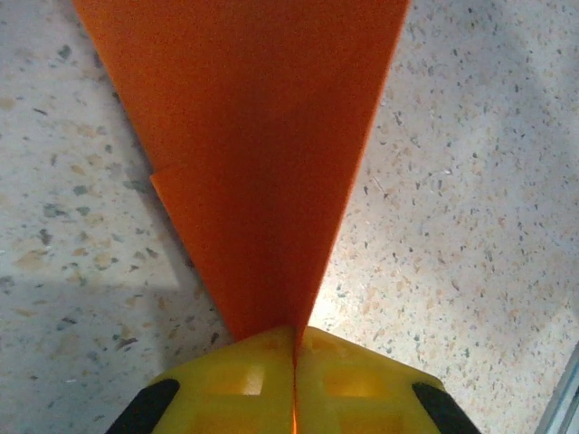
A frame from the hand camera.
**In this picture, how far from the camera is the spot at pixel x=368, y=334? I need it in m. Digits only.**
0.112

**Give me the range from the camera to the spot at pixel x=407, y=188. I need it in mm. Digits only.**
120

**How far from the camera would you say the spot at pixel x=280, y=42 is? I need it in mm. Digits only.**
90

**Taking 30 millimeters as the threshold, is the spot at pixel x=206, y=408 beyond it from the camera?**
yep

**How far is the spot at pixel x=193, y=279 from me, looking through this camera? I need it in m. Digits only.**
0.081

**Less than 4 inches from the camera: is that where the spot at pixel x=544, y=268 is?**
nope

